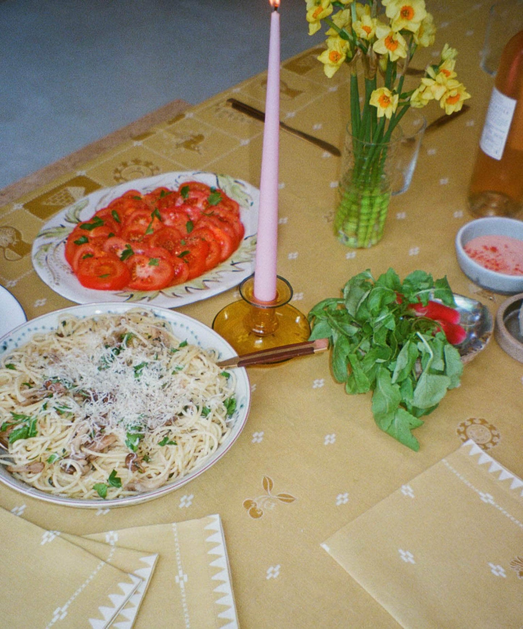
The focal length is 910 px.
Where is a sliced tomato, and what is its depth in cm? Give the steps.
Pixel: (102, 272)
Edges: (77, 268), (130, 277)
Size in pixels = sqrt((130 - 77)^2 + (277 - 268)^2) = 54 px
Actual size: about 6.9 cm
Distance = focal length * actual size / size in pixels = 910 * 6.9 / 54 = 116.3 cm
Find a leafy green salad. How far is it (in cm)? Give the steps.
Pixel: (393, 345)
Edges: (365, 271), (418, 448)
Size in pixels = sqrt((418 - 365)^2 + (448 - 271)^2) = 185 px
Actual size: about 20.5 cm
Distance = focal length * actual size / size in pixels = 910 * 20.5 / 185 = 100.8 cm
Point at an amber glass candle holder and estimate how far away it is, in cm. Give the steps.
Pixel: (261, 319)
Edges: (212, 324), (306, 317)
Size in pixels = sqrt((306 - 212)^2 + (324 - 317)^2) = 94 px
Actual size: about 11.6 cm
Distance = focal length * actual size / size in pixels = 910 * 11.6 / 94 = 112.3 cm
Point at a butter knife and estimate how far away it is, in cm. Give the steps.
Pixel: (282, 125)
Edges: (227, 99), (340, 153)
Size in pixels = sqrt((340 - 227)^2 + (153 - 99)^2) = 125 px
Actual size: about 20.7 cm
Distance = focal length * actual size / size in pixels = 910 * 20.7 / 125 = 150.7 cm
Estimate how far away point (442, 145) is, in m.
1.45
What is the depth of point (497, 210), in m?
1.30
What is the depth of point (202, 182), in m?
1.33
